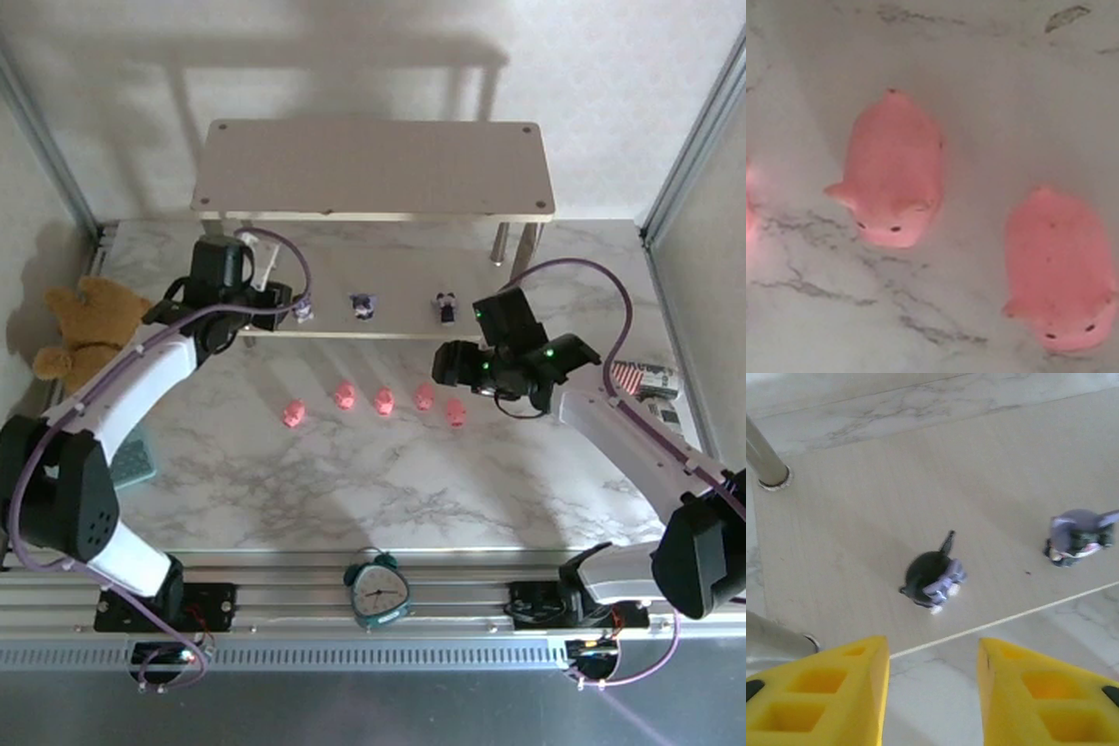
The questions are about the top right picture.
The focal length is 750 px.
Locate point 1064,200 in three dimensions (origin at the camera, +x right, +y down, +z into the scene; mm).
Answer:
(37, 4, 218)

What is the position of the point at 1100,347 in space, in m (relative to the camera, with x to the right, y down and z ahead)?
(0.051, 0.049, 0.235)

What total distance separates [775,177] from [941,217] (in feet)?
0.205

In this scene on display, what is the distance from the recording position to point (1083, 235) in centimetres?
21.4

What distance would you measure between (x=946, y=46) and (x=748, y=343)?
127 millimetres

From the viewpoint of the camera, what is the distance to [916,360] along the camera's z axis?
0.251 m

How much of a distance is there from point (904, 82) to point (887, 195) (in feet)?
0.148

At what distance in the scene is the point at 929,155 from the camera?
23.0 cm

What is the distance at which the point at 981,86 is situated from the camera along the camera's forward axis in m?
0.245

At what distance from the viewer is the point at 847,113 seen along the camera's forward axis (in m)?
0.257

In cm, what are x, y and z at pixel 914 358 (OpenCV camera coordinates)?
(-0.6, 5.7, 25.1)

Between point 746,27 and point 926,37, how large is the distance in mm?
69

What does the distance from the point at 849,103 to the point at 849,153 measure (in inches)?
1.19

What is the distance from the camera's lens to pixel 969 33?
0.806 feet

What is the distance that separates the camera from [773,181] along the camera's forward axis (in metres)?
0.265

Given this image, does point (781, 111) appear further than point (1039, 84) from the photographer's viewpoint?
Yes

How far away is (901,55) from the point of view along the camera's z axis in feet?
0.827

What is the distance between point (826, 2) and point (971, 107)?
0.065 m

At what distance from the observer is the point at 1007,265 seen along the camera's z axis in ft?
0.734
